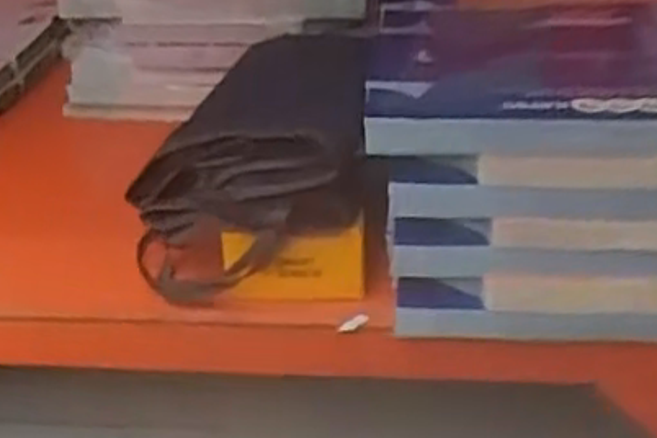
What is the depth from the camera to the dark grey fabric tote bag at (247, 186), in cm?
76.9
